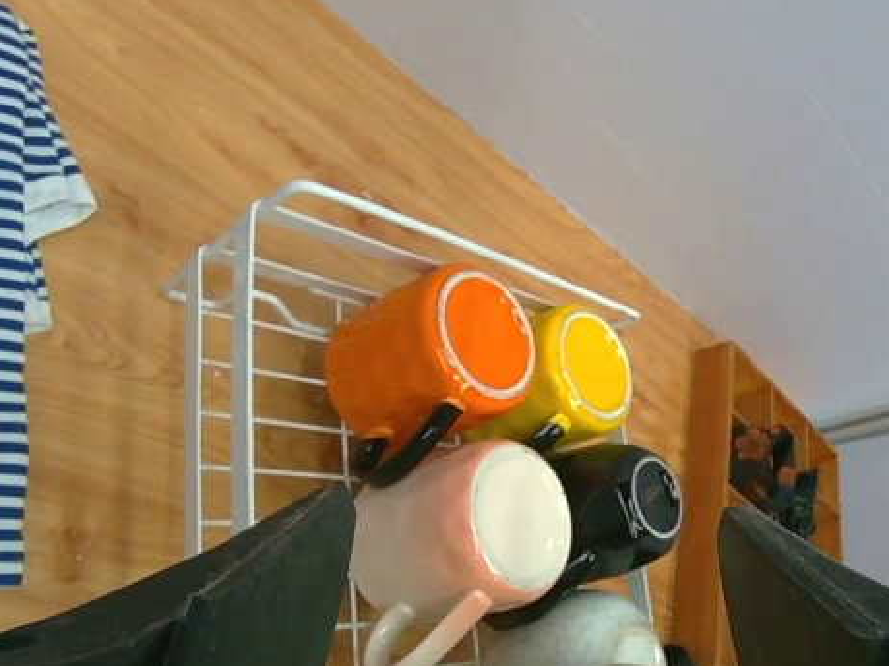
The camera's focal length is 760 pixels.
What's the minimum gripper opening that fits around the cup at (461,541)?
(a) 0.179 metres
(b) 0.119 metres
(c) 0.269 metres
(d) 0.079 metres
d
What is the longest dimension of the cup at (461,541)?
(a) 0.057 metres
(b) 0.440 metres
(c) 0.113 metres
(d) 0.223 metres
c
